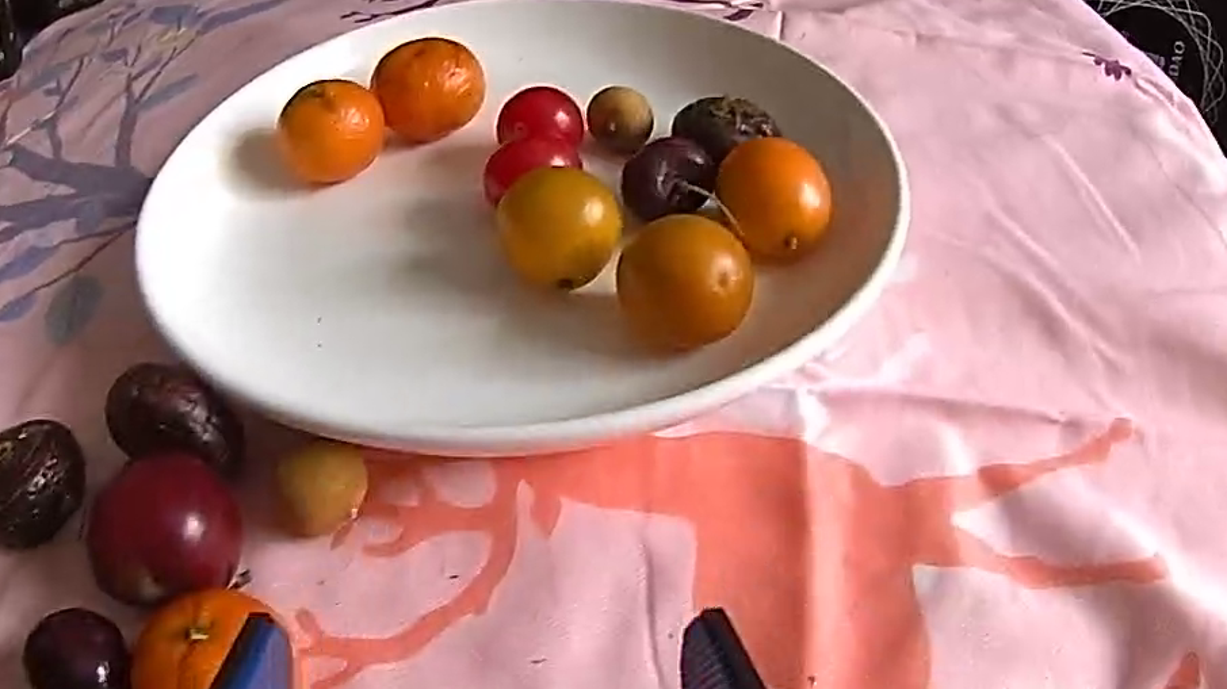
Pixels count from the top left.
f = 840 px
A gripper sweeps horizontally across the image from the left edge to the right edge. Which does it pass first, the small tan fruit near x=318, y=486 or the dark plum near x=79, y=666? the dark plum
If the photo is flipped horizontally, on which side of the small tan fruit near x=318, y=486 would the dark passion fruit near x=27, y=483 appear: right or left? right
